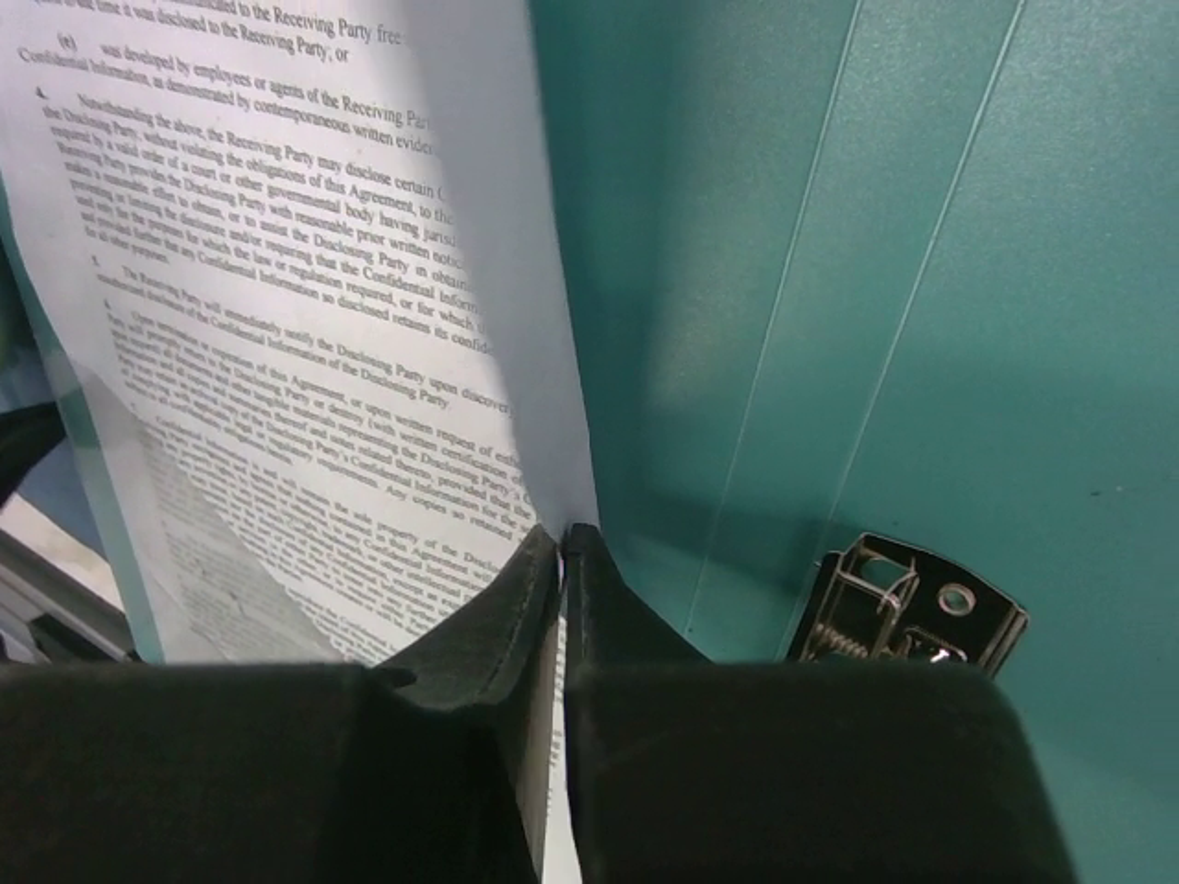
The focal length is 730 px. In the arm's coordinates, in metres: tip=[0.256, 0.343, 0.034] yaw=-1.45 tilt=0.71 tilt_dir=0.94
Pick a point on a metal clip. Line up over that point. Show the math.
Metal clip: at (887, 597)
Spot straight below the gripper: (597, 515)
Offset right in the image: about 0.061 m
Offset up in the image: about 0.001 m
Image right, in the arm's axes = (cos(yaw), sin(yaw)) = (cos(-1.45), sin(-1.45)) = (0.121, -0.993)
Image up, in the arm's axes = (-sin(yaw), cos(yaw)) = (0.993, 0.121)
Move = offset right * image right + offset up * image up = 0.061 * (0.121, -0.993) + 0.001 * (0.993, 0.121) = (0.008, -0.060) m
Target = tip + move = (0.256, 0.343) + (0.008, -0.060) = (0.264, 0.283) m
Length of the move = sqrt(0.008^2 + (-0.060)^2) = 0.061 m
Lined up already (within 0.02 m)? 0.061 >= 0.02, so no
